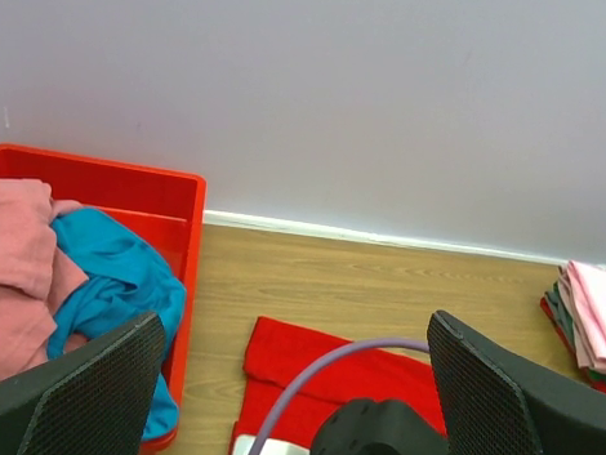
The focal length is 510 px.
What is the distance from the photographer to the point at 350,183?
32.91 inches

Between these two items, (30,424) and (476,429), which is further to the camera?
(476,429)

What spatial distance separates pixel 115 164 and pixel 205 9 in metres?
0.250

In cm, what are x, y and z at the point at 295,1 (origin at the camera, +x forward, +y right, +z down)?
(65.5, -0.9, -28.5)

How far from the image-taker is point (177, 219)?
2.578 ft

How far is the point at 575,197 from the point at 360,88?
0.477 metres

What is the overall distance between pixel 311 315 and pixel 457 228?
372mm

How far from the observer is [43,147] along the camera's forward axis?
742 mm

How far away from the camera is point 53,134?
731 millimetres

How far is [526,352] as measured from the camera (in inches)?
29.60

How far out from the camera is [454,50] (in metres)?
0.717

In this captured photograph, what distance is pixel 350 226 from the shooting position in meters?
0.893

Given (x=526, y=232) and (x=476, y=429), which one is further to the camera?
(x=526, y=232)

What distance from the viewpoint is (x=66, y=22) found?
642 mm

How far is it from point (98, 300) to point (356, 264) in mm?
428

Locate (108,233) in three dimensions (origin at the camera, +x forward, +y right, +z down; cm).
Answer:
(56.9, -21.7, 0.8)

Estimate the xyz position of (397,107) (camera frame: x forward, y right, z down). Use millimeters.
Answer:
(763, 142, -178)

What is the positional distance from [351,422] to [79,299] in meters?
0.317

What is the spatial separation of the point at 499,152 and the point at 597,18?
227 mm

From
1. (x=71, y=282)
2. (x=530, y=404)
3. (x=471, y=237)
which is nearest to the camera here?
(x=530, y=404)

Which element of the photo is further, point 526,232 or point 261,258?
point 526,232

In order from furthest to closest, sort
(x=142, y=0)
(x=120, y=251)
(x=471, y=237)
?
(x=471, y=237) > (x=142, y=0) > (x=120, y=251)

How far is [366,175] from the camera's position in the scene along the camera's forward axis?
2.726 ft
